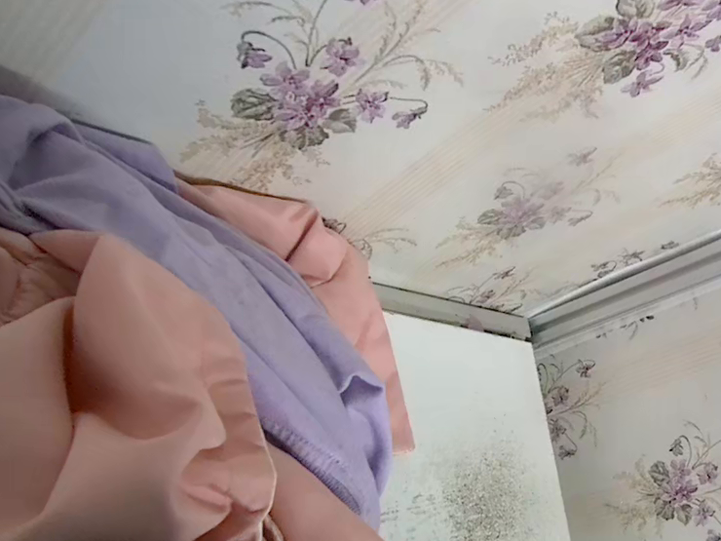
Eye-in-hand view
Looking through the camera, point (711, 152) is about 49 cm away.
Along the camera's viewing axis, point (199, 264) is 33 cm out.
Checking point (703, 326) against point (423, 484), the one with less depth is point (423, 484).
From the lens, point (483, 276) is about 65 cm away.
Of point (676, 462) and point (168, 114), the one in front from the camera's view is point (168, 114).
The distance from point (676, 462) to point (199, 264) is 54 cm.
